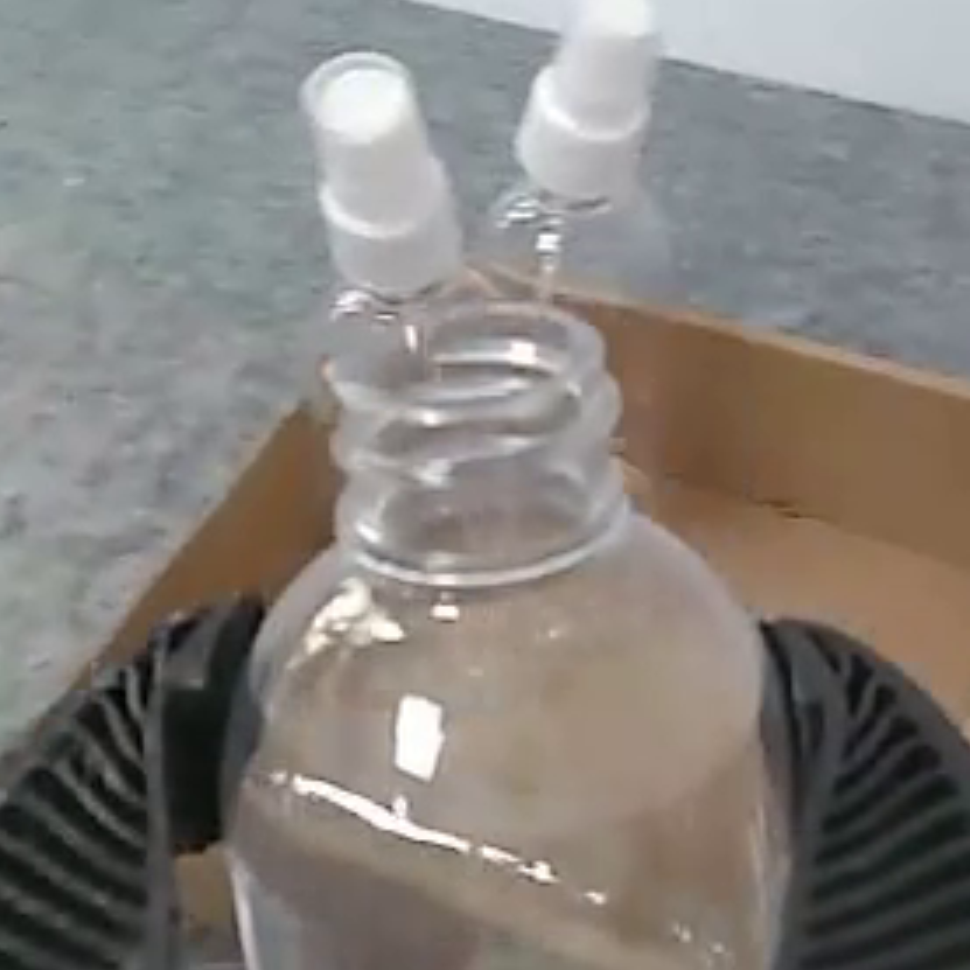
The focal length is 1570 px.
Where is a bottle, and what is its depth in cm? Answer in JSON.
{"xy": [513, 831], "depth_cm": 10.9}
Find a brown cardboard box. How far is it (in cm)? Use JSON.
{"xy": [870, 499], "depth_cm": 36.0}
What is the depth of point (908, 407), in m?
0.338
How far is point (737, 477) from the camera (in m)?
0.376
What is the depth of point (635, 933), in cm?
11.1
